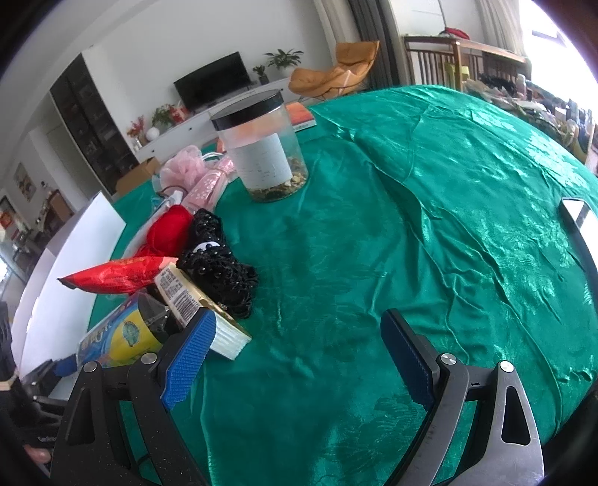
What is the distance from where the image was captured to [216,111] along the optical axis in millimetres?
2187

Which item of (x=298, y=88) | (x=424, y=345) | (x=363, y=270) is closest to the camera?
(x=424, y=345)

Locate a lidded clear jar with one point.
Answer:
(261,149)

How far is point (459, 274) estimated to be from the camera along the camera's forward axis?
0.136 m

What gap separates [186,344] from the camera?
80mm

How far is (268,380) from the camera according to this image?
0.133 metres

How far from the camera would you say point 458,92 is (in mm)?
394

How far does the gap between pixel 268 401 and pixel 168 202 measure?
0.235 meters

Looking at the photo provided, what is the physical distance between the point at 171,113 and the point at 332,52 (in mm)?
1989

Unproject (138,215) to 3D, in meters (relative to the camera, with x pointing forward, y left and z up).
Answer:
(0.394, 0.322, 0.068)

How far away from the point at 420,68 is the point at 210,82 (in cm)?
224.0

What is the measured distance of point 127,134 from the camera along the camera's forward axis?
2.126 m

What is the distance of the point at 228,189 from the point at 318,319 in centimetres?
24.0

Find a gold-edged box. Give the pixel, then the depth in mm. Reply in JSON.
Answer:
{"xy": [182, 295], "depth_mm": 134}

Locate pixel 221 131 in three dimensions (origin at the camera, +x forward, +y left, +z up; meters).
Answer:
(0.204, 0.075, 0.119)

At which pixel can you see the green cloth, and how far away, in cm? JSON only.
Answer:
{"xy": [430, 209], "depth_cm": 18.4}

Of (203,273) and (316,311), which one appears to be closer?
(203,273)

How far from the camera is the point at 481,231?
150mm

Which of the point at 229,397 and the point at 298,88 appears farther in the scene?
the point at 298,88

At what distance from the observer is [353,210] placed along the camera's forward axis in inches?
8.36
